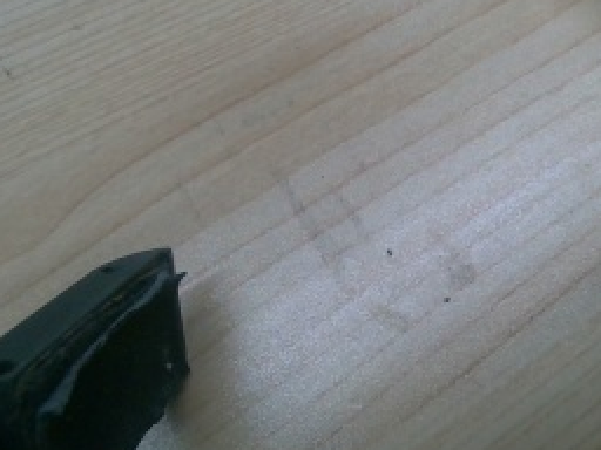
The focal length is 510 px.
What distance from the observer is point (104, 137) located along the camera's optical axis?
12.1 centimetres

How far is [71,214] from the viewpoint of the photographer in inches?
4.54

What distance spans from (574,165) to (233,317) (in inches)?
3.07

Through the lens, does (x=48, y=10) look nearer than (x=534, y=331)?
No

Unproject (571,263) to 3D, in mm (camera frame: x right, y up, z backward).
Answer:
(54, -8, -95)

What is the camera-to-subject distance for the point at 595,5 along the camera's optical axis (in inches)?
4.58

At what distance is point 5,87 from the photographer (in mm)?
130

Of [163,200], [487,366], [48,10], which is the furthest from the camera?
[48,10]

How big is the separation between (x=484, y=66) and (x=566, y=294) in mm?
56

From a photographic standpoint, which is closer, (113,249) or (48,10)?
(113,249)

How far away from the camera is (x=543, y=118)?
107 mm

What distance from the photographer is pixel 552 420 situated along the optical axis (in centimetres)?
8.6

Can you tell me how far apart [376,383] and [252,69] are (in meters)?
0.076

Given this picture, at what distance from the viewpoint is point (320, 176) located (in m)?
0.110

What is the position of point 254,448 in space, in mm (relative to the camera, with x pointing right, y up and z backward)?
(-8, -40, -93)

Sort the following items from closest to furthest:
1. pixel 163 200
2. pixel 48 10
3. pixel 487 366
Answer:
pixel 487 366 < pixel 163 200 < pixel 48 10

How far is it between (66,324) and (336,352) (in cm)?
4.7

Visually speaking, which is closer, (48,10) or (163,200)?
(163,200)

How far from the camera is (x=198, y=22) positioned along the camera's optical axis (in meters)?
0.130

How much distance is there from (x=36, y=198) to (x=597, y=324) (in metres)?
0.119

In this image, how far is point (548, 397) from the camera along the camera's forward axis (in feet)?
0.287

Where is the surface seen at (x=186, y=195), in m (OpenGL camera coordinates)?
(-0.024, 0.006, -0.113)

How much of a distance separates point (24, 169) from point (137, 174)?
0.99 inches
